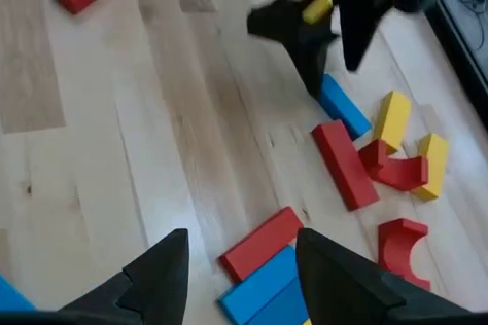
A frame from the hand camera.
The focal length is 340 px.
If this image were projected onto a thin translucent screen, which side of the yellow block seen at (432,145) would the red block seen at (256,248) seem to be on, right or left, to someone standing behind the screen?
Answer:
right
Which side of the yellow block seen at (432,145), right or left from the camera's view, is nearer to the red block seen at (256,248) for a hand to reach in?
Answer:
left
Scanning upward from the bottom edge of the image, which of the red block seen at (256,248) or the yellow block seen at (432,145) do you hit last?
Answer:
the yellow block
